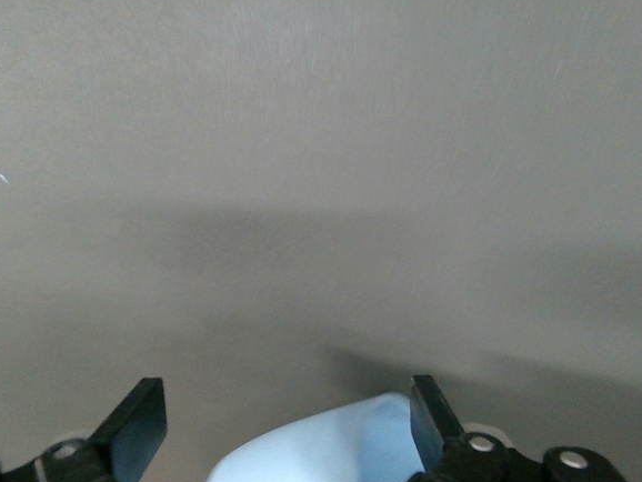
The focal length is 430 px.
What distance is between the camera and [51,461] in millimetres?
102

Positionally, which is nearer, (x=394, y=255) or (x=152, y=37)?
(x=394, y=255)

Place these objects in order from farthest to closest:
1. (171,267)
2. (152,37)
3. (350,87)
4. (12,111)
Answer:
(12,111) → (171,267) → (152,37) → (350,87)

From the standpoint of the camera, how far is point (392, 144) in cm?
19.3

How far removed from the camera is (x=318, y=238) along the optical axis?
216 mm

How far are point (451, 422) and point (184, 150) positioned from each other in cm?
18.9

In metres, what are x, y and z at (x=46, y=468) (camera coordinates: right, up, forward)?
(-0.065, -0.054, 0.100)

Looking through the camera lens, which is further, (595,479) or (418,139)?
(418,139)

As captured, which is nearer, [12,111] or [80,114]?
[80,114]

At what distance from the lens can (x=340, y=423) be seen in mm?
199

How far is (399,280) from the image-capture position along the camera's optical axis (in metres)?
0.206

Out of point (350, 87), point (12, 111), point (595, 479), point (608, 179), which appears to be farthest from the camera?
point (12, 111)

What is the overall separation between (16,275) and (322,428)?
259mm

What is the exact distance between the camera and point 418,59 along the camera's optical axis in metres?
0.182

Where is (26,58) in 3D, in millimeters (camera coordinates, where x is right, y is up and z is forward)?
(-183, 113, 263)

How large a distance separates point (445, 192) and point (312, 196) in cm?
6.3

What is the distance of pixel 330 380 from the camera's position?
23.2 centimetres

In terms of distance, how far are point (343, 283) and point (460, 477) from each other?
12.9 cm

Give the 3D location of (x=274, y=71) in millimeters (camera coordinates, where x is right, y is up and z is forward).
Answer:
(-22, 81, 206)

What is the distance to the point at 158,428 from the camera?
0.478ft

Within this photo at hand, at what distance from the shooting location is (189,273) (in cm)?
25.2

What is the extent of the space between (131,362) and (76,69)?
0.615 ft

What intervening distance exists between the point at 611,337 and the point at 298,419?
0.532 ft
